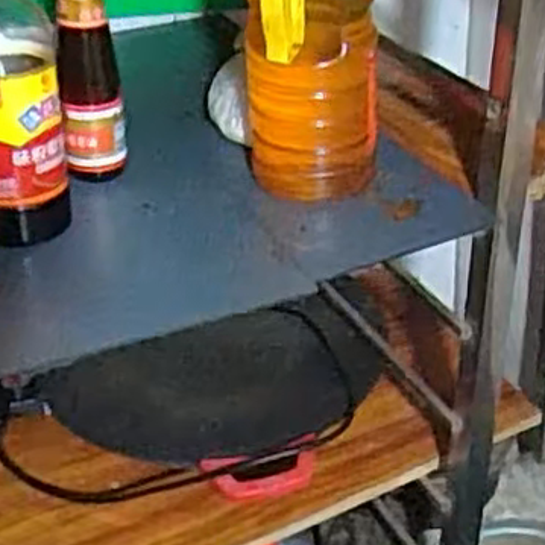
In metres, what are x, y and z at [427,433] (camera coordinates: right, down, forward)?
(0.167, 0.173, 1.059)

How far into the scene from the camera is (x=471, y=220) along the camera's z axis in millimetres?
792

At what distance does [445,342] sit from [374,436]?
142 millimetres

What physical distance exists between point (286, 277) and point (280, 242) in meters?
0.061

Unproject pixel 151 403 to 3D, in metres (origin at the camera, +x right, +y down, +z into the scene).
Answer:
(-0.122, 0.132, 1.028)

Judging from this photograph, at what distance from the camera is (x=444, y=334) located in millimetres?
1129

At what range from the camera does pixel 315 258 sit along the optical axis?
2.477 ft

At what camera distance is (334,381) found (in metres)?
1.057

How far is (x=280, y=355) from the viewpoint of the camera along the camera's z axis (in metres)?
1.080

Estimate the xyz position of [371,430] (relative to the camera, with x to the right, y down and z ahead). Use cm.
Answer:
(10.7, 17.0, 106.4)

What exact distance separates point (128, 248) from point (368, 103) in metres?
0.221

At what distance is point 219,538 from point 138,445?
124 millimetres

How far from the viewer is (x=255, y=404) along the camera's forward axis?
3.387 ft

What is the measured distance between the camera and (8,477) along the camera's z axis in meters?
1.024

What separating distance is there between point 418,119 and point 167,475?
0.425 metres

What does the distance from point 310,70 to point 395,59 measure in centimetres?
21.7

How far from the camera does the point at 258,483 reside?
3.035 feet

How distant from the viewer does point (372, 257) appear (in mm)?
765
